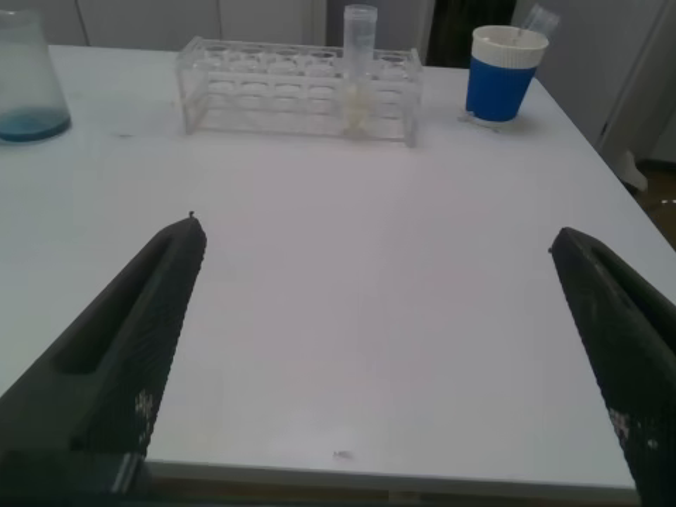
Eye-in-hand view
please estimate depth for the spot at pixel (638, 41)
Roughly 53.6 inches.
The spot at pixel (589, 483) — depth?
Somewhere near 8.6 inches.
Is the spot at pixel (278, 72) nearer to the camera than the spot at pixel (365, 227), or the other way round?
The spot at pixel (365, 227) is closer to the camera.
Between the spot at pixel (202, 183) and the spot at pixel (365, 227), how far is it?
My estimate is 6.0 inches.
Which is nearer in depth, the spot at pixel (573, 82) or the spot at pixel (500, 352)?
Looks like the spot at pixel (500, 352).
